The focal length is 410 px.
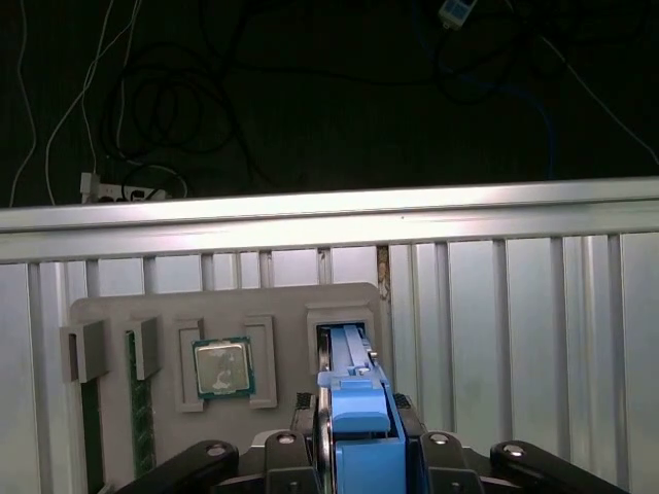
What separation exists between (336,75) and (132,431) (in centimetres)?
103.4

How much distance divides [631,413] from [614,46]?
1.197 m

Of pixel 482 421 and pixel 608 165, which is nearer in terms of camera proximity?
pixel 482 421

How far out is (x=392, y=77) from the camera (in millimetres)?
1089

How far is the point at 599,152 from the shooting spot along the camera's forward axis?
3.627ft

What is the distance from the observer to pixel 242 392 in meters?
0.259

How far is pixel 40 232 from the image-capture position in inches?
10.84

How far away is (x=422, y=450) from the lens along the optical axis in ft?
0.336

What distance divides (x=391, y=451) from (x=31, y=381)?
0.276 m

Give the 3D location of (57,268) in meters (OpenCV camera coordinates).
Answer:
(-0.186, 0.011, 0.275)

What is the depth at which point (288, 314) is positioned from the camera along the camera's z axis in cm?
26.9

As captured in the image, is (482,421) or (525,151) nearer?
(482,421)

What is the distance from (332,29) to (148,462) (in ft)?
3.635

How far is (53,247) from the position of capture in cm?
27.5

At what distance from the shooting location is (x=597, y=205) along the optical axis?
276 mm

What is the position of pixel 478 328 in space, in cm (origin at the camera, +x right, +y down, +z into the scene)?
(10.2, 5.2, 27.8)

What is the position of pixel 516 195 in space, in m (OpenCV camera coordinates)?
(0.127, -0.039, 0.275)

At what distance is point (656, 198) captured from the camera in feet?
0.900

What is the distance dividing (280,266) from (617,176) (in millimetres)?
1193

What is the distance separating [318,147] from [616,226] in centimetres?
88.9

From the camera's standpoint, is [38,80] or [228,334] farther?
[38,80]
